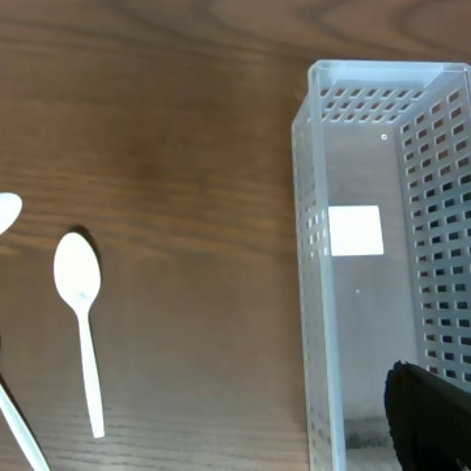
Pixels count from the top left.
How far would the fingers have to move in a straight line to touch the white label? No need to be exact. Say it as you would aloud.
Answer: thirty-three centimetres
